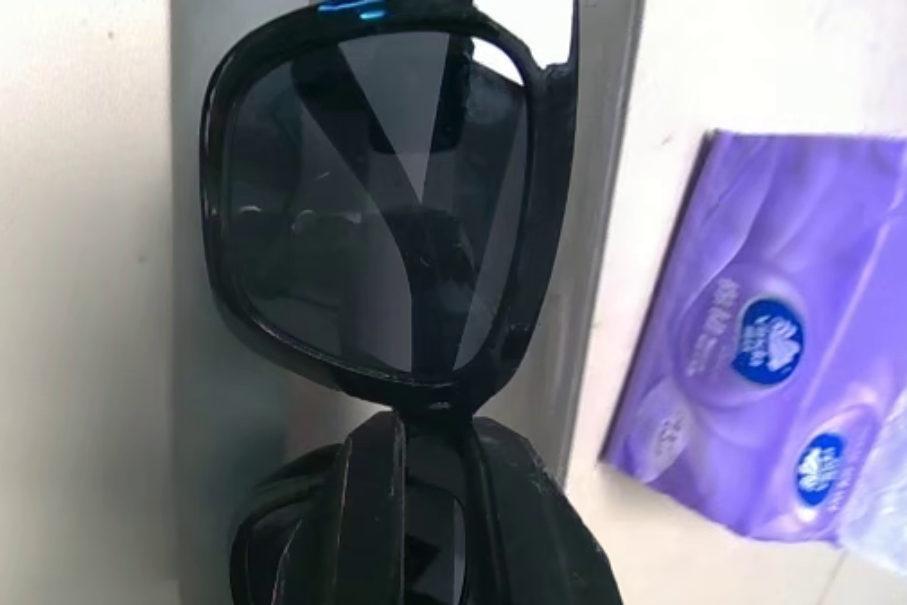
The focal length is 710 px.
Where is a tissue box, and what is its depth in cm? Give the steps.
Location: (771, 370)
Endpoints: (720, 523), (848, 139)
Size in pixels = √((848 − 720)² + (523 − 139)²) = 405 px
Real size ≈ 11.4 cm
Depth = focal length × real size / size in pixels = 710 × 11.4 / 405 = 20.0 cm
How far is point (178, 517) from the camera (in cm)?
18.1
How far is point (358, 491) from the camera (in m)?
0.099
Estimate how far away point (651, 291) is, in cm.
24.0
